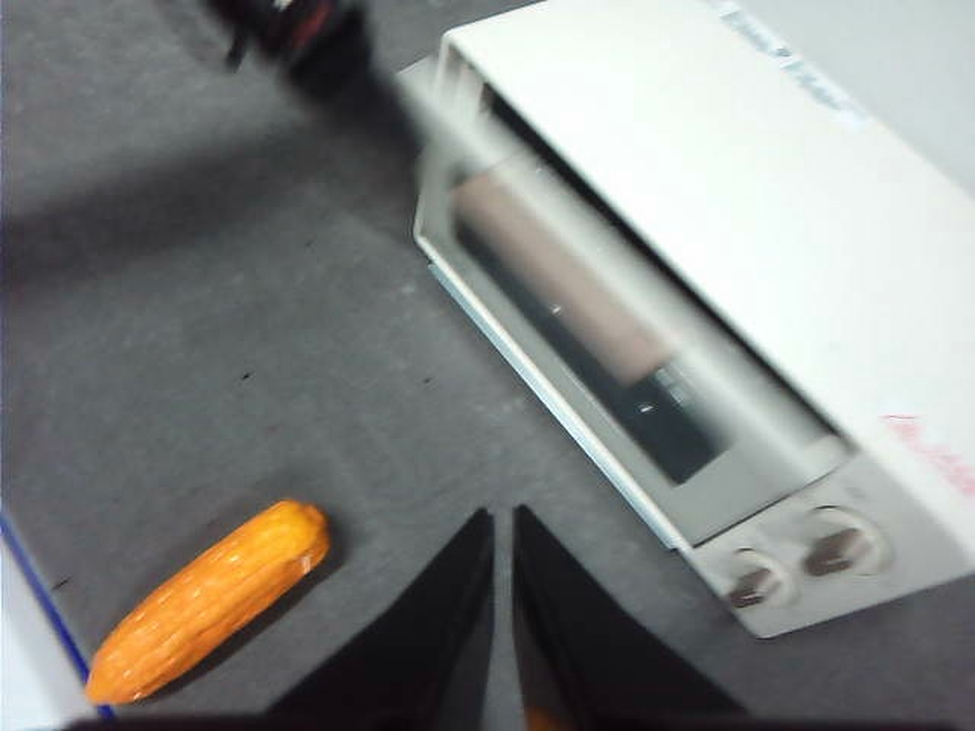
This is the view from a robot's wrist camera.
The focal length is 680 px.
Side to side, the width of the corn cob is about 0.043 m.
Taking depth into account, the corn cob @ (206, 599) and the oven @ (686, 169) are 0.327 m apart.
